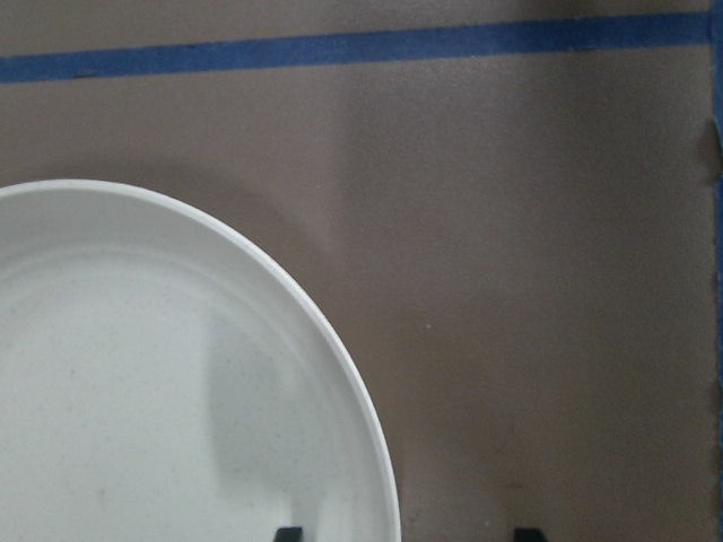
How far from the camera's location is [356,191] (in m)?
0.17

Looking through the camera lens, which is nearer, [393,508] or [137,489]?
[393,508]

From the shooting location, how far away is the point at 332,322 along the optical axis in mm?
170

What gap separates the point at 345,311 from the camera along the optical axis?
0.555ft

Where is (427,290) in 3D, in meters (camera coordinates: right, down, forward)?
(0.020, 0.007, 0.166)

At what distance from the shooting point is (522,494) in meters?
0.16

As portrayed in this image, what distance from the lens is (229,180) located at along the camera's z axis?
6.93 inches

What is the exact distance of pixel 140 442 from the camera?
172 millimetres

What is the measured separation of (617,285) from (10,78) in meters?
0.22

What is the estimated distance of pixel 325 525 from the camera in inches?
6.28

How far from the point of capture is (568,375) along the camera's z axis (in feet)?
0.52

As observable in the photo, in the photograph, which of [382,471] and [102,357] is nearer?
[382,471]

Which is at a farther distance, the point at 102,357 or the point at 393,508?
the point at 102,357

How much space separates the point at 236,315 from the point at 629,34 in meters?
0.15

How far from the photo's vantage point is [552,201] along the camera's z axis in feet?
0.53

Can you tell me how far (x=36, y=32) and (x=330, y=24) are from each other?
10.9 cm

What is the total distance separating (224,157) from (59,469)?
0.12 meters

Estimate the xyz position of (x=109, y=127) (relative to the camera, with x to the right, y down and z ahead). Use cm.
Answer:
(-8.9, -5.0, 18.3)

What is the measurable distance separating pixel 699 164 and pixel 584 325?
59mm

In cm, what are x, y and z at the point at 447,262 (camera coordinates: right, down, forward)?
(2.7, -0.2, 16.5)

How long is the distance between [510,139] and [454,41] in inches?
1.43
